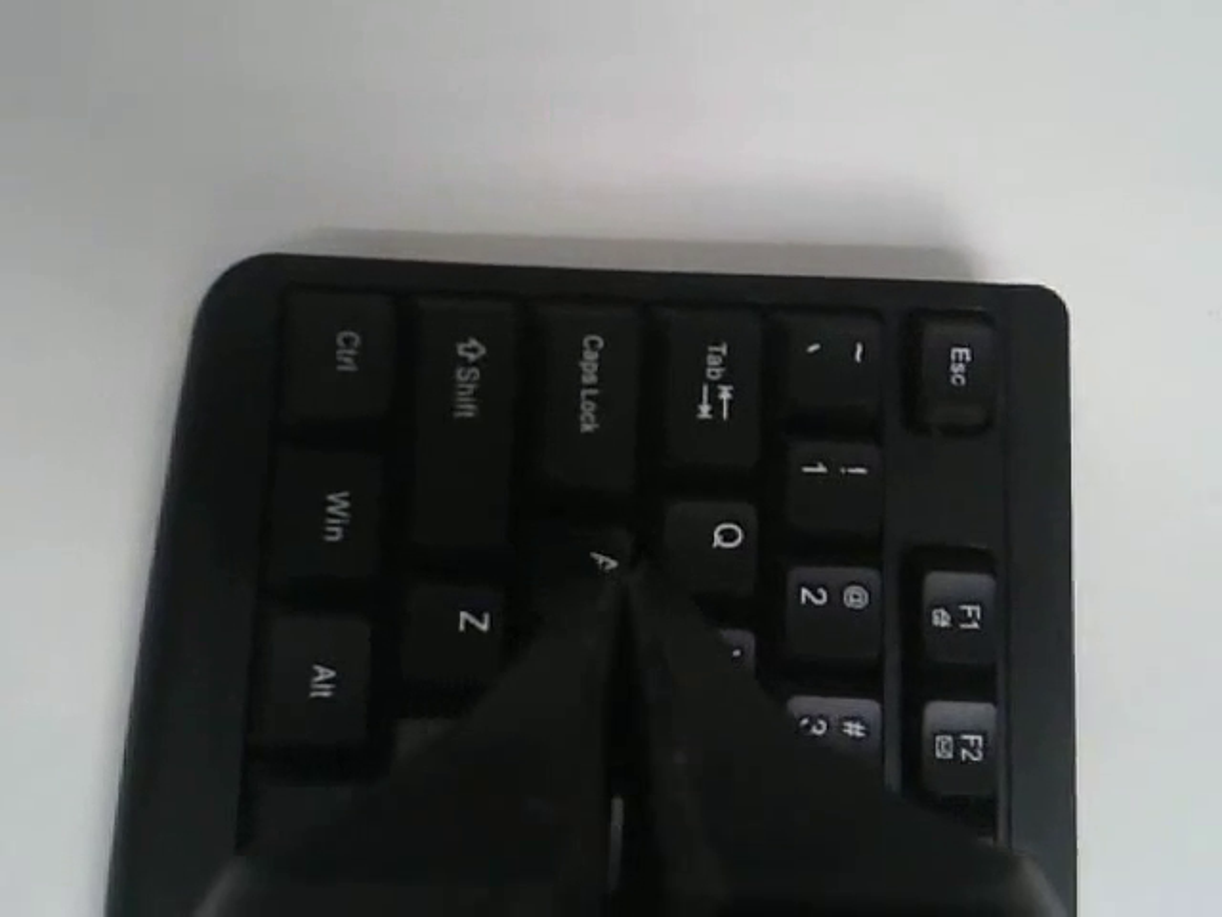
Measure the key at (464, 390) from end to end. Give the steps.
Actual span ≈ 3.8 cm
Opposite edges: (463, 547), (466, 300)
Span in pixels = √((466 − 463)² + (547 − 300)²) = 247 px
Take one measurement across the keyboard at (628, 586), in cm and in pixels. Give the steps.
Actual span ≈ 14.2 cm
Opposite edges: (151, 586), (1070, 586)
Span in pixels = 1070 − 151 = 919 px
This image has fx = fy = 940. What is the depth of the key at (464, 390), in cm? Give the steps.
Depth = focal length × actual span / span in pixels = 940 × 3.8 / 247 = 14.5 cm
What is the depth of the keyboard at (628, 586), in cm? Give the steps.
Depth = focal length × actual span / span in pixels = 940 × 14.2 / 919 = 14.5 cm
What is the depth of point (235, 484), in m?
0.14
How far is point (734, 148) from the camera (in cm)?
16.9
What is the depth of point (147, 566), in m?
0.16
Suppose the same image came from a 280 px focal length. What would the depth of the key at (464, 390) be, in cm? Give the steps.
Depth = focal length × actual span / span in pixels = 280 × 3.8 / 247 = 4.3 cm
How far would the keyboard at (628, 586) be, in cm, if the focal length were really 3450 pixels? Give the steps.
Depth = focal length × actual span / span in pixels = 3450 × 14.2 / 919 = 53.3 cm
